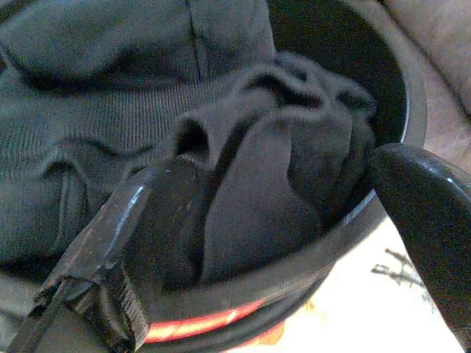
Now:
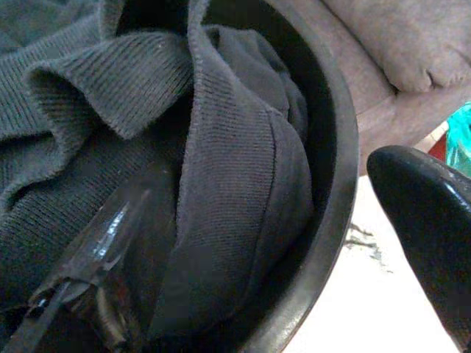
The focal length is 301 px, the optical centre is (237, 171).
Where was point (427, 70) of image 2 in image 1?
out of view
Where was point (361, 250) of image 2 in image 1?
[415, 286]
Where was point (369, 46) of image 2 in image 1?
[447, 72]
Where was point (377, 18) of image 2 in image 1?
[459, 44]
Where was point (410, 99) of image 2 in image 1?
out of view
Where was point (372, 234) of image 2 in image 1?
hidden
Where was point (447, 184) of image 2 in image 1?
on the gripper
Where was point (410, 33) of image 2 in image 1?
out of view
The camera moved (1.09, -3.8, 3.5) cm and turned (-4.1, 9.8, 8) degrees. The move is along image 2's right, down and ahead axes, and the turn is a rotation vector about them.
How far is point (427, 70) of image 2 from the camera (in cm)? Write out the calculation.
Same point in image 1: out of view, so can't triangulate
Depth ~ 54.4 cm
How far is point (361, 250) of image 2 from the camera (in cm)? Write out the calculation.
Same point in image 1: (415, 286)
Lens distortion: small
Without the rotation = (415, 286) rotated by (4.1, -9.8, -8) degrees = (360, 234)
Disparity in y = 234 - 250 = -16 px
Pixels from centre = 234 - 171 = 63 px
Depth = (focal length * move down - pixels from centre * move ahead) / disparity = (301 * (-3.8) - 63 * 3.5) / (-16) = (-1143.8 - 220.5) / (-16) = -1364.3 / (-16) = 85.3 cm
